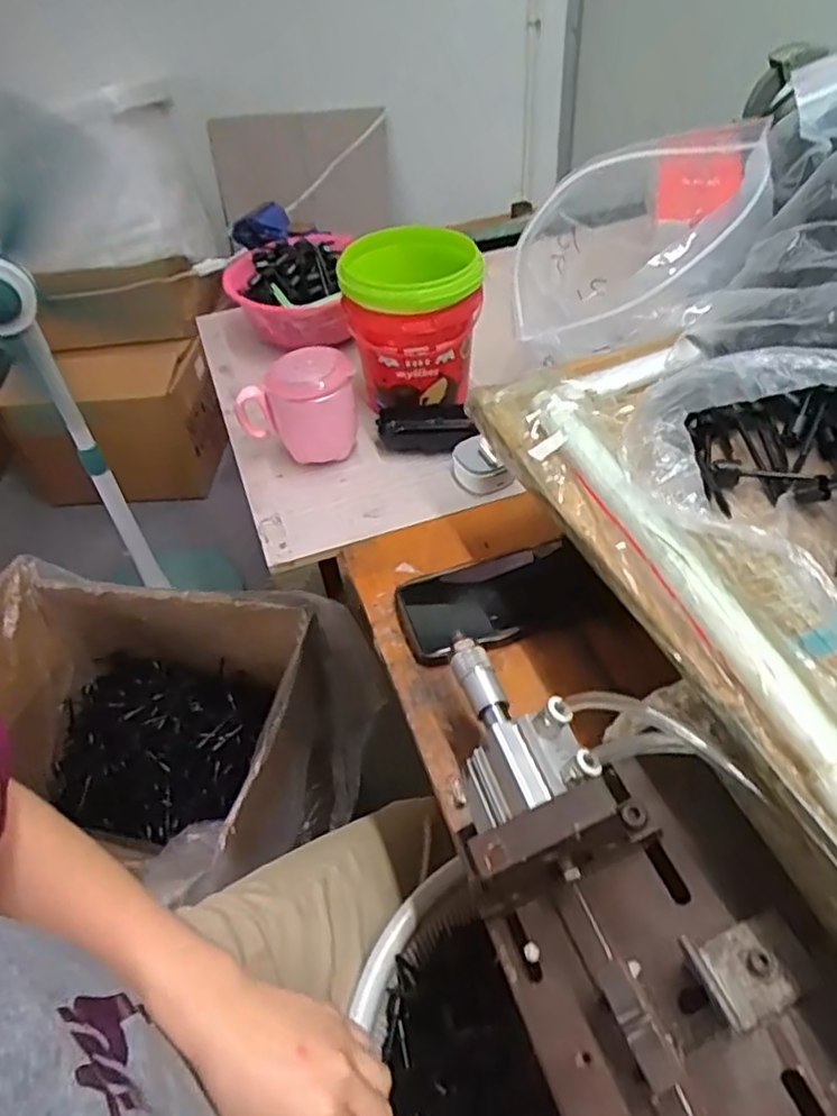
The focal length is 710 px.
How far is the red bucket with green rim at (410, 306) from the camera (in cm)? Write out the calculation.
Edge pixels: (418, 224), (418, 405)
Real span ≈ 17.8 cm
Span in pixels = 405 − 224 = 181 px
Depth = focal length × real span / span in pixels = 710 × 17.8 / 181 = 69.8 cm
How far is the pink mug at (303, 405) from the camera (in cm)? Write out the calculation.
Edge pixels: (234, 405), (356, 405)
Real span ≈ 11.7 cm
Span in pixels = 356 − 234 = 122 px
Depth = focal length × real span / span in pixels = 710 × 11.7 / 122 = 68.1 cm
